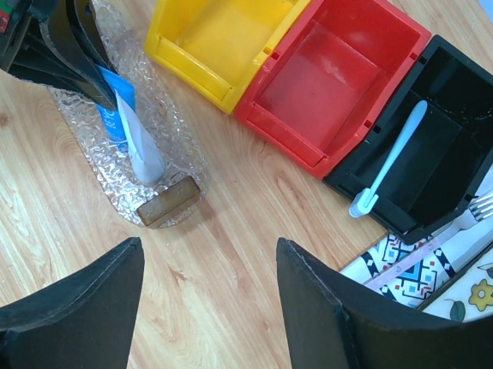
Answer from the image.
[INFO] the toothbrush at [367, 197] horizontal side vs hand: right
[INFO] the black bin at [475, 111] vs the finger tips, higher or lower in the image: higher
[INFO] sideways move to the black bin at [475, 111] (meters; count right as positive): +0.305
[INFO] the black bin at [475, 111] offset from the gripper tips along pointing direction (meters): 0.264
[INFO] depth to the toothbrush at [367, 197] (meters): 0.373
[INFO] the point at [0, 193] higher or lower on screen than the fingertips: higher
